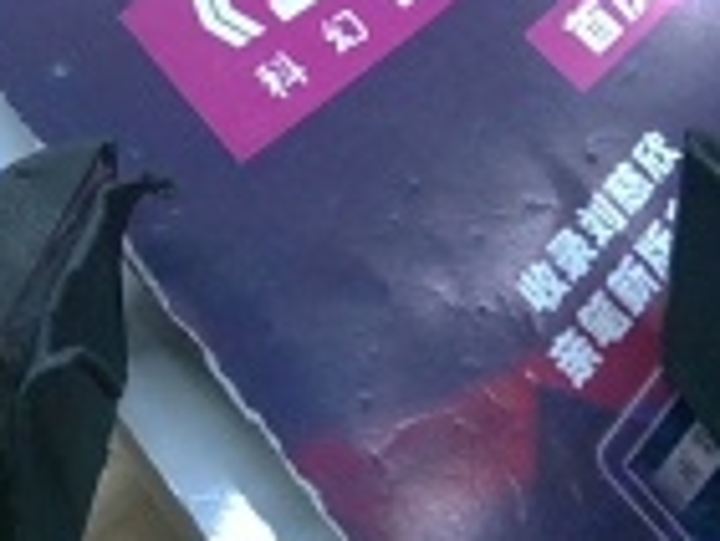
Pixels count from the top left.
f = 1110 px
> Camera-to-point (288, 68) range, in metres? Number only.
0.122
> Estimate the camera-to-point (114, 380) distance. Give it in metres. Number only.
0.089
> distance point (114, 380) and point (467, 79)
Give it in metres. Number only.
0.056
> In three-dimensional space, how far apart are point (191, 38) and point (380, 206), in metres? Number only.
0.029
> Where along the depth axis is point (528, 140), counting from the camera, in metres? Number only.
0.121
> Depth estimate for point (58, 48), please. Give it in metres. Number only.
0.116
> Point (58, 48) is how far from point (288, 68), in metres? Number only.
0.025
